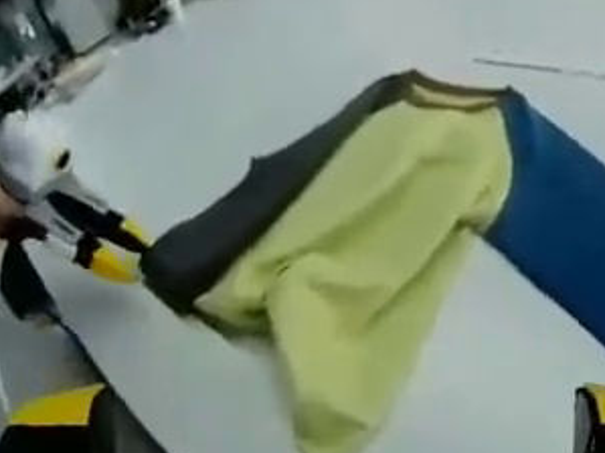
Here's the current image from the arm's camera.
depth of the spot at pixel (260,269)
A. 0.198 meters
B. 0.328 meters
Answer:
B.
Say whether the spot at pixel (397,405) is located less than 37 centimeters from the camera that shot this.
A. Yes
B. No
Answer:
A.
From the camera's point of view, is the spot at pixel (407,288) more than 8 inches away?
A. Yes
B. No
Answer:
A.
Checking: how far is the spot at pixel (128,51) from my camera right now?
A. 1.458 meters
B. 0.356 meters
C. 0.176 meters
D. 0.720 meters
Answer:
A.
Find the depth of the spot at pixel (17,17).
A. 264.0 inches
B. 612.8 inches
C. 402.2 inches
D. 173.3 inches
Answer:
D.
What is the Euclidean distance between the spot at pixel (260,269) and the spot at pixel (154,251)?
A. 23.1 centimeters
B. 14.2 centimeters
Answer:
B.
